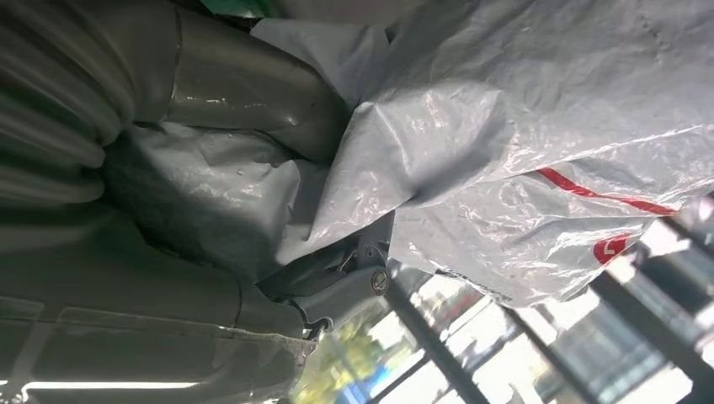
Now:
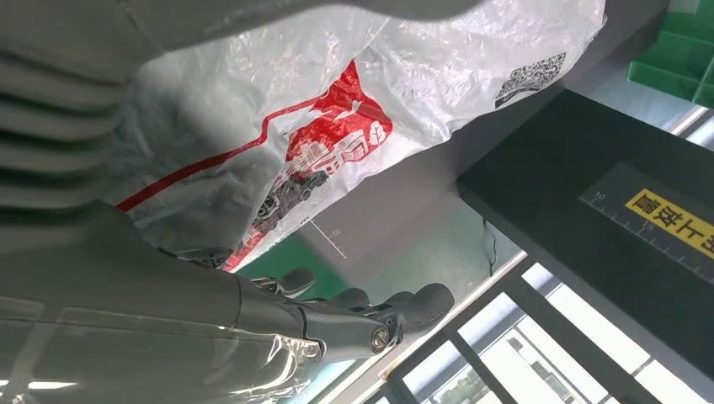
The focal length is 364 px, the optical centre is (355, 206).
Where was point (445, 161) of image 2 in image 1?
out of view
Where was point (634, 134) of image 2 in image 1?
out of view
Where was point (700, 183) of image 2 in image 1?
out of view
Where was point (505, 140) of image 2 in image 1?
out of view
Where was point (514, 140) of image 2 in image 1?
out of view
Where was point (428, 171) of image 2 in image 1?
out of view
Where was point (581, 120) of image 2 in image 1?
out of view
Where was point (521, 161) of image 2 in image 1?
out of view
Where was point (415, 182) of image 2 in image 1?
out of view
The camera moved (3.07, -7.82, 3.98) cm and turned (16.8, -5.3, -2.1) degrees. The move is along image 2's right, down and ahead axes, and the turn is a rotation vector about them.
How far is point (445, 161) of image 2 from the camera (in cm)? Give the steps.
Same point in image 1: out of view, so can't triangulate
Depth ≈ 32.5 cm
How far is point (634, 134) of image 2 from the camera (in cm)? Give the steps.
Same point in image 1: out of view, so can't triangulate
Depth ≈ 30.5 cm
